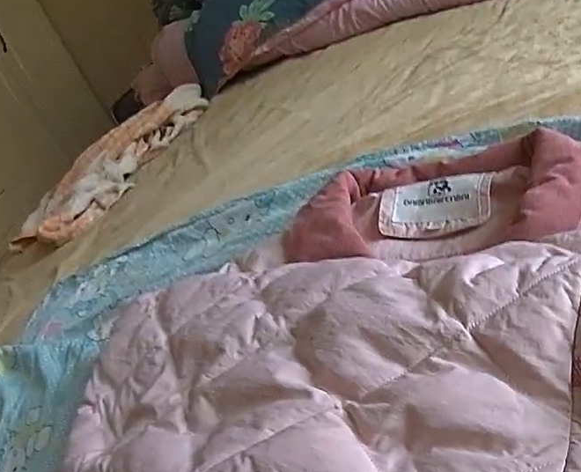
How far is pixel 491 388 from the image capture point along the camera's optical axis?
207 mm

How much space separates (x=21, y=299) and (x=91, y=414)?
0.659m

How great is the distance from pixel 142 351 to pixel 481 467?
263mm

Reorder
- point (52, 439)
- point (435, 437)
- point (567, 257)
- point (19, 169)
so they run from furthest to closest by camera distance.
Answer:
point (19, 169) > point (52, 439) > point (567, 257) > point (435, 437)

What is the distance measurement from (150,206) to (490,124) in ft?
1.824

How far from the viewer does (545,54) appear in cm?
64.2

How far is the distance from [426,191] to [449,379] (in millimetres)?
228

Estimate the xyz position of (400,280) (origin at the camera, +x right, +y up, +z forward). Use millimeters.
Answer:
(57, -23, 275)

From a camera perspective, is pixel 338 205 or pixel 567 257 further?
pixel 338 205

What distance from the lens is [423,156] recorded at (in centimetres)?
50.9

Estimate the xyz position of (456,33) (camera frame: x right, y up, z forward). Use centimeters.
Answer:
(26.4, 36.2, 87.0)

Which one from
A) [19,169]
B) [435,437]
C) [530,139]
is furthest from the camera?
[19,169]

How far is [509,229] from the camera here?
1.138 ft

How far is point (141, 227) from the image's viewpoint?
0.815m

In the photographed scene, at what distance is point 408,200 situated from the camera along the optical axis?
1.391 feet

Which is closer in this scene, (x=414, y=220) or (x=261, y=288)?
(x=261, y=288)

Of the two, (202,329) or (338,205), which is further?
(338,205)

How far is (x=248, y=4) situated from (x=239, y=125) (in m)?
0.465

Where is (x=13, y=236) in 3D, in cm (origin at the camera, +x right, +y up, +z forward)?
(-128.3, 6.2, 225.9)

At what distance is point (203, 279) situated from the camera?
1.340 feet

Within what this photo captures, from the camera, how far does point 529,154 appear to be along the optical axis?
392 mm

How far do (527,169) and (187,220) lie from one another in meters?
0.434

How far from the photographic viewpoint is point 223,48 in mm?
1282
